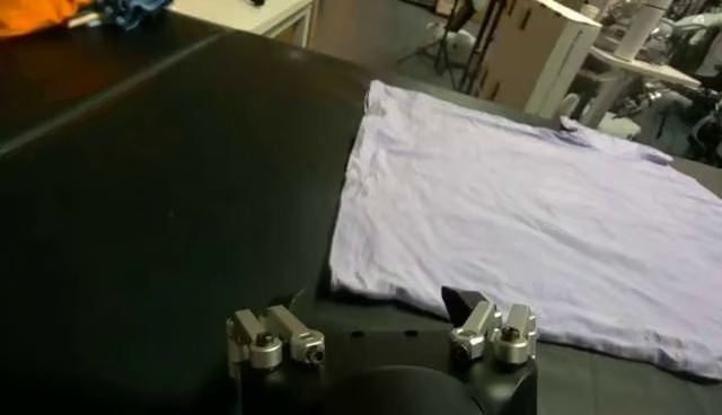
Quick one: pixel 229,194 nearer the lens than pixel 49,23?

yes

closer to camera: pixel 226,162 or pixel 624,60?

pixel 226,162

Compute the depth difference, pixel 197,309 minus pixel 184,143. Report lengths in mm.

roughly -129 mm

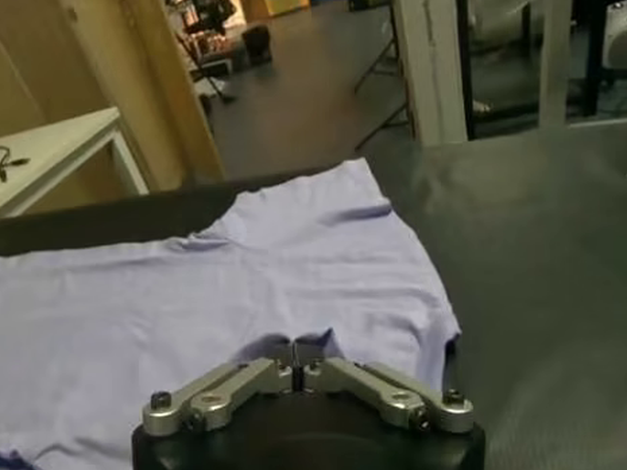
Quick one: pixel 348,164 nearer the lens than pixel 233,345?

no

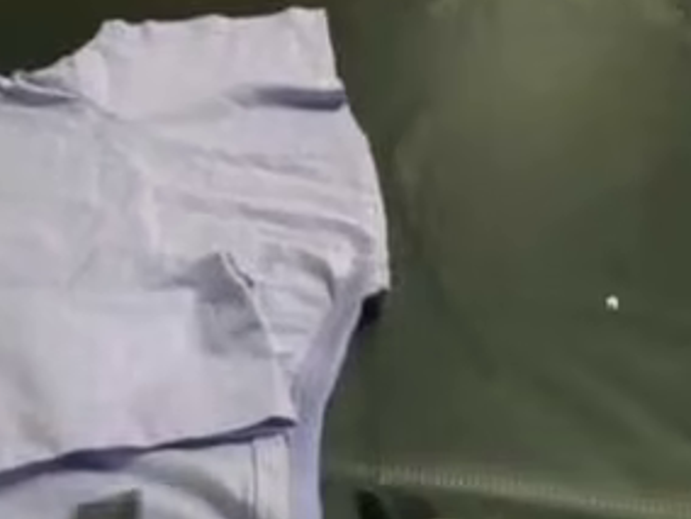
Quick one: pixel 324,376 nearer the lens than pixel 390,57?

yes

